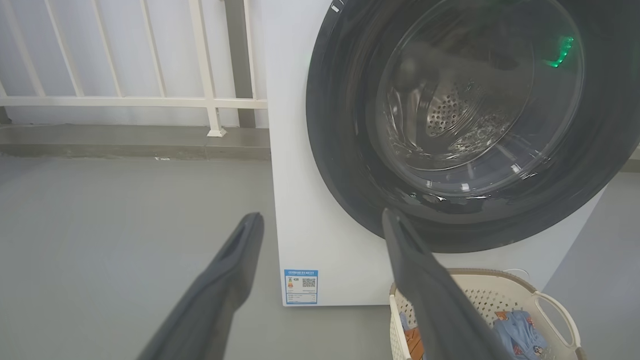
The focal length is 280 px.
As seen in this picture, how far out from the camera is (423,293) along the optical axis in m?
0.072

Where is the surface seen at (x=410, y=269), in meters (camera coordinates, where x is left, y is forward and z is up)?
(-0.026, 0.079, -0.026)

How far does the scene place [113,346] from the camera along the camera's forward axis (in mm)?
525

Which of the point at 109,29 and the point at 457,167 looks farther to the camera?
the point at 109,29

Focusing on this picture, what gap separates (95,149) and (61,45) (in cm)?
38.2

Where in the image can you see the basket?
(542, 300)

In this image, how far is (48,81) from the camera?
3.445ft

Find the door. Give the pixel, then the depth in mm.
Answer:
(342, 140), 393 mm

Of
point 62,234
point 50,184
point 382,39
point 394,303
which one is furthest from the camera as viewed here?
point 50,184

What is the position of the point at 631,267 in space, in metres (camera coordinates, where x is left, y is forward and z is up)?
(-0.934, 0.748, -0.261)

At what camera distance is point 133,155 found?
1.179 meters

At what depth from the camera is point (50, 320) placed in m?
0.565

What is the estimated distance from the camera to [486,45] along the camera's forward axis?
1.282ft

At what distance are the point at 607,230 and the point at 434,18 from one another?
43.12 inches

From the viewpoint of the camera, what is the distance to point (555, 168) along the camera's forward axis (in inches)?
16.49

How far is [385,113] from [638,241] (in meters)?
1.108

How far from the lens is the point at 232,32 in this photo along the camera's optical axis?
989 mm

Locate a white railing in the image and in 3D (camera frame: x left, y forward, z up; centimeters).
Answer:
(109, 102), at (80.7, 109.2, 29.8)

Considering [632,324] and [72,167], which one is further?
[72,167]

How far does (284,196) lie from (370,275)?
248 millimetres
